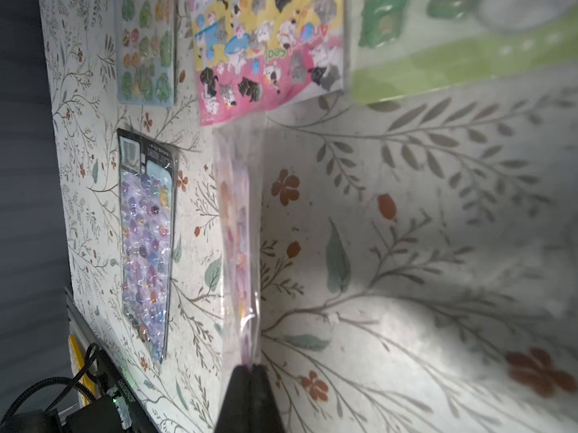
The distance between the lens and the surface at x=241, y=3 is 14 cm.
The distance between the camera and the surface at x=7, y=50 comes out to 38 cm.
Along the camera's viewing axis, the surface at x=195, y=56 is 16 cm out.
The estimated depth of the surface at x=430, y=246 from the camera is 10 cm.
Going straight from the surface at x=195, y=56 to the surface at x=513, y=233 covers 17 cm.
